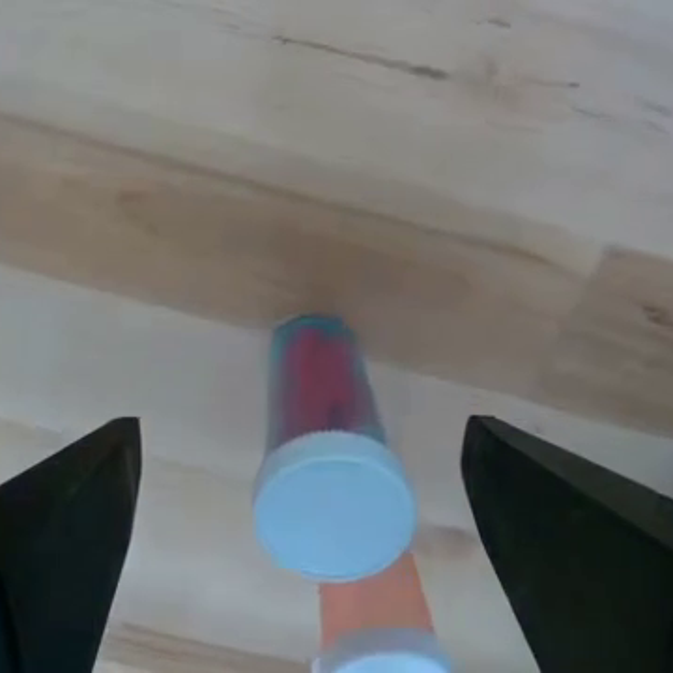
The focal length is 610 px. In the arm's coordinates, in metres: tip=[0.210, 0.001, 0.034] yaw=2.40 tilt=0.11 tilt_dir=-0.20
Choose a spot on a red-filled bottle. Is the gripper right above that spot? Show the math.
Red-filled bottle: at (320, 430)
Going straight down, the gripper lands at: (306, 441)
Gap right in the picture ≈ 0.002 m
Gap up in the picture ≈ 0.006 m
Picture right, in the arm's axes = (cos(yaw), sin(yaw)) = (cos(2.40), sin(2.40)) = (-0.737, 0.675)
Picture up, in the arm's axes = (-sin(yaw), cos(yaw)) = (-0.675, -0.737)
Move = gap right × picture right + gap up × picture up = 0.002 × (-0.737, 0.675) + 0.006 × (-0.675, -0.737) = (-0.006, -0.003) m
New position = tip + move = (0.210, 0.001) + (-0.006, -0.003) = (0.204, -0.002) m
Distance to move = √((-0.006)² + (-0.003)²) = 0.007 m
Lined up (within 0.02 m)? 0.007 < 0.02, so yes
